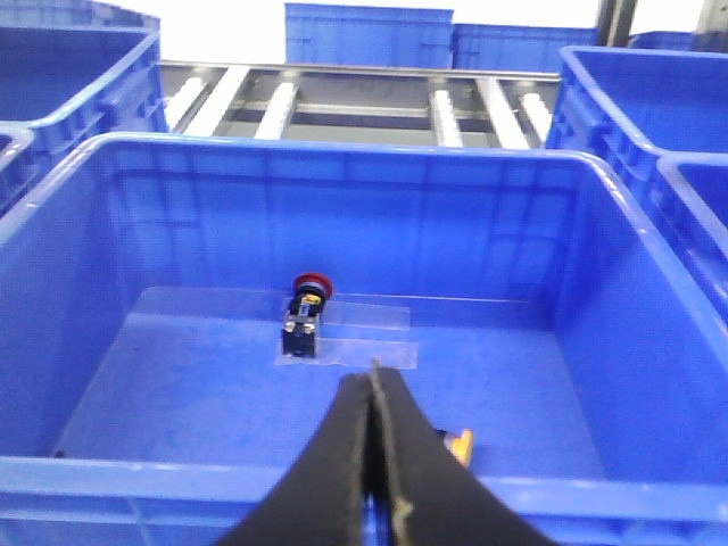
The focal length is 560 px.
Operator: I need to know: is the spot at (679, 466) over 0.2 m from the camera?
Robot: yes
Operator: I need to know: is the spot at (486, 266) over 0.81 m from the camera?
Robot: no
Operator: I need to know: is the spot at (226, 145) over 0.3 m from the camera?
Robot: yes
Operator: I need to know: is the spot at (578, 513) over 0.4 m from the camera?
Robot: no
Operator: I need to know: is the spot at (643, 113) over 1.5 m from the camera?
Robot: no
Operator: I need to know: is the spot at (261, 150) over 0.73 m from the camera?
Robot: no
